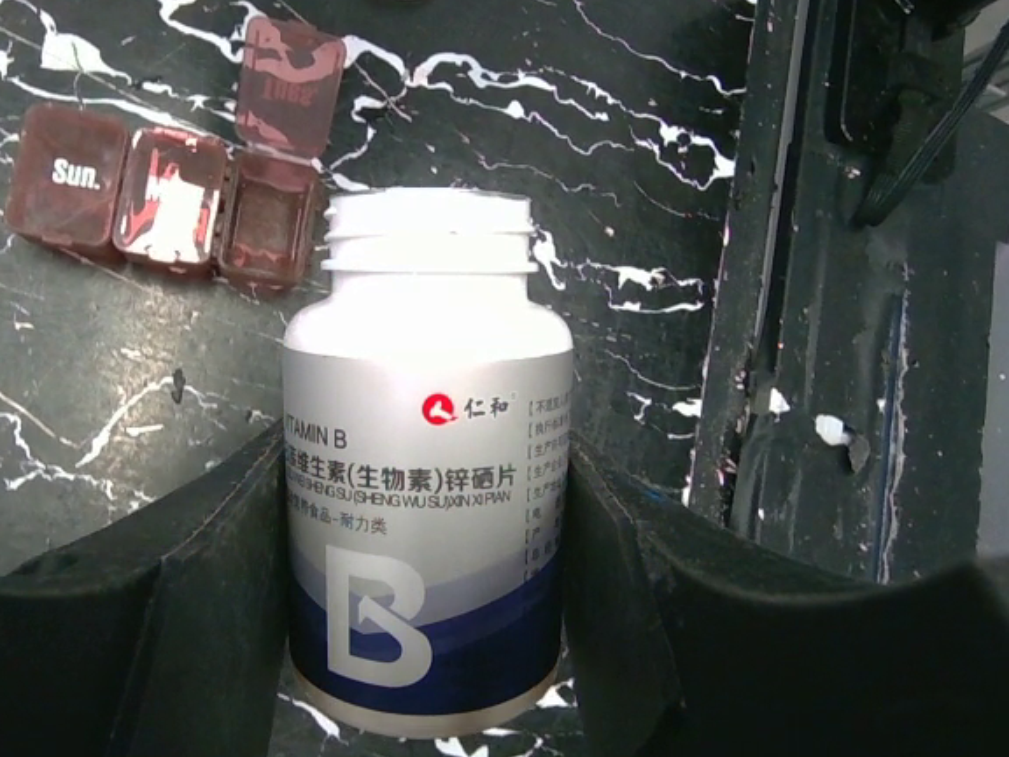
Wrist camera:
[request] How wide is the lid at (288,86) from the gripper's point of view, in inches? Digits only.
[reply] 1.1
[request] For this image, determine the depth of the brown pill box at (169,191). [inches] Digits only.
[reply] 8.0
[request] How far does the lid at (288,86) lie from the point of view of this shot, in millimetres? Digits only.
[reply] 199
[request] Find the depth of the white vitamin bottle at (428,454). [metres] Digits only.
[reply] 0.099
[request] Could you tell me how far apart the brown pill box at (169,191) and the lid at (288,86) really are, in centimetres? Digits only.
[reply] 4.7
